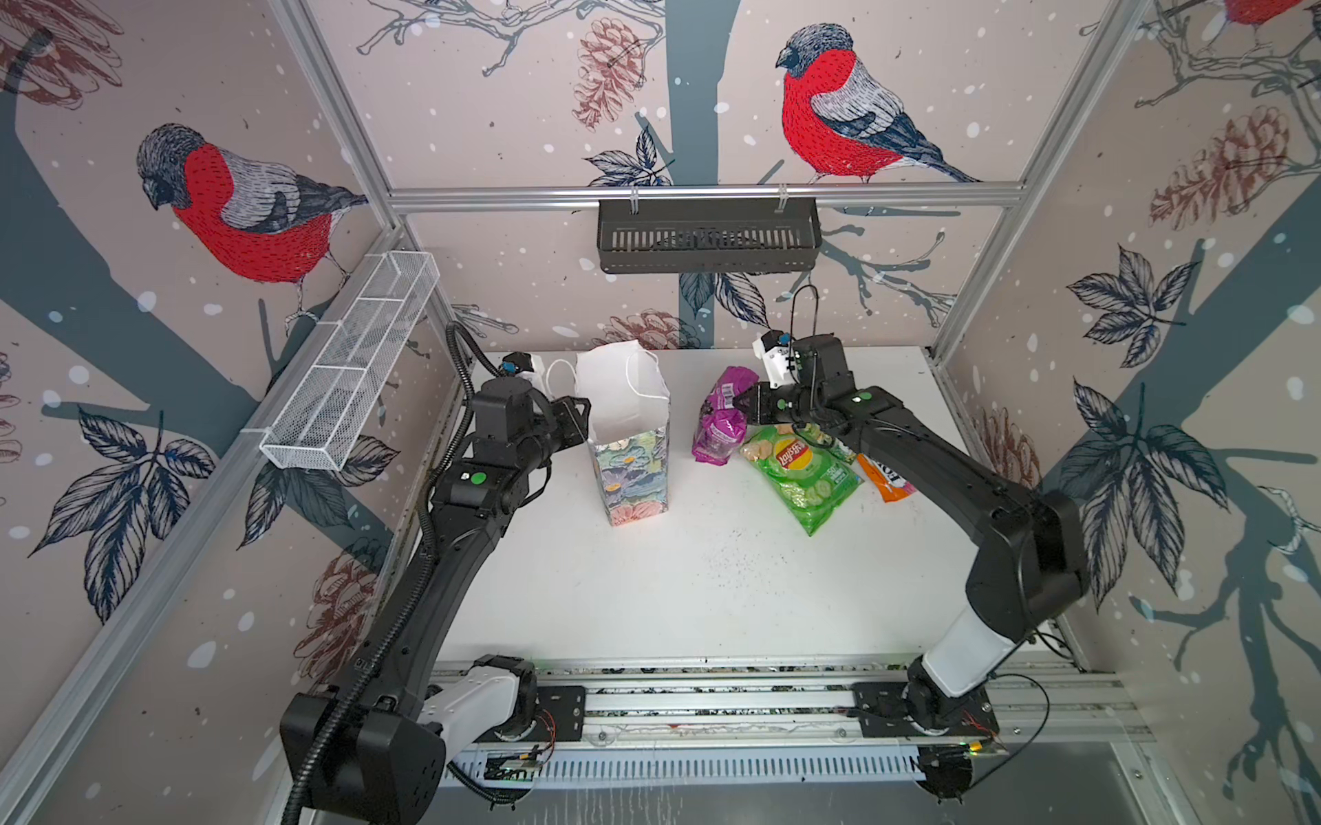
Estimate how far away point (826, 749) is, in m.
0.723
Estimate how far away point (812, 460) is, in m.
0.962
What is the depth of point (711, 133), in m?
0.896
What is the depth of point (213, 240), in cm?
62.4
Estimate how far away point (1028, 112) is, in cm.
84.8
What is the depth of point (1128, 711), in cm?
75.0
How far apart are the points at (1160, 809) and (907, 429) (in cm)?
65.6
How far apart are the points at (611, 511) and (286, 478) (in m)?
0.496
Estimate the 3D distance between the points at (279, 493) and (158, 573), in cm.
20.6
